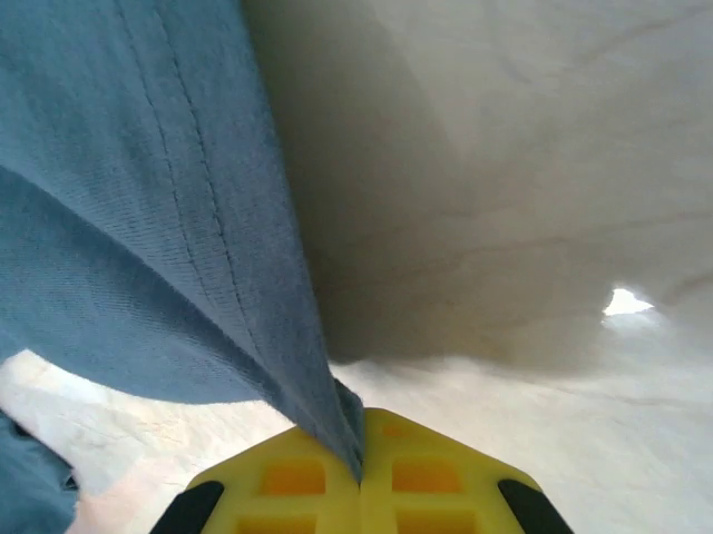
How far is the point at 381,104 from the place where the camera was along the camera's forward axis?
7.6cm

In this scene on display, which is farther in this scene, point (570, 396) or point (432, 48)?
point (570, 396)

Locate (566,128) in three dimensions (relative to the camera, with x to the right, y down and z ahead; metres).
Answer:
(0.032, -0.021, 0.066)

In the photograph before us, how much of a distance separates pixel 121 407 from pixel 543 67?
21.1 cm

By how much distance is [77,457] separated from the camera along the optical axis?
10.86 inches

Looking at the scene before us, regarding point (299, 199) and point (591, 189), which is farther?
point (299, 199)

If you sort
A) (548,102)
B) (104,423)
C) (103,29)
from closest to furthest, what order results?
(548,102)
(103,29)
(104,423)

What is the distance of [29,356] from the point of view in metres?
0.220

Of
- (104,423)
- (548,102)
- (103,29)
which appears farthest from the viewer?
(104,423)

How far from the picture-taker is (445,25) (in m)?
0.066

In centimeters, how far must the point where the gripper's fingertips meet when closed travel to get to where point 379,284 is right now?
3.2

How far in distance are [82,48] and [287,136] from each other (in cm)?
4.6

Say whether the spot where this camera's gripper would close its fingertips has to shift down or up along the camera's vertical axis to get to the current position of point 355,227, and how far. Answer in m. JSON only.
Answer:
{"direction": "up", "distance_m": 0.044}

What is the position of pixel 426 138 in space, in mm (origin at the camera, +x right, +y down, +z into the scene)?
(13, -23, 76)

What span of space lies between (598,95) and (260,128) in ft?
0.178

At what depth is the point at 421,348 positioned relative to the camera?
0.101 metres

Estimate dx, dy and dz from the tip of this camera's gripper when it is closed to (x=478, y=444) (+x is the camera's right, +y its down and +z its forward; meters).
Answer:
(0.030, 0.009, 0.015)

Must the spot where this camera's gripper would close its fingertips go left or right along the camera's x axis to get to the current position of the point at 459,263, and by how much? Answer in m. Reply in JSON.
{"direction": "right", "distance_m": 0.020}

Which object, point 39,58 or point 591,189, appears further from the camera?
point 39,58

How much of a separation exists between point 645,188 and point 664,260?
0.013 m

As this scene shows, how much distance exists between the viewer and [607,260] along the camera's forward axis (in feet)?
0.238

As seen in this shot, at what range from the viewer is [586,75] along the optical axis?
6.1 centimetres

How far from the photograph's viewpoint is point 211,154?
0.257 feet

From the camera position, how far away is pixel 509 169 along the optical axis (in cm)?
7.2

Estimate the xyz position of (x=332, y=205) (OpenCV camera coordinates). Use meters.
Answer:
(-0.004, -0.013, 0.092)

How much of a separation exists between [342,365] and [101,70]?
86mm
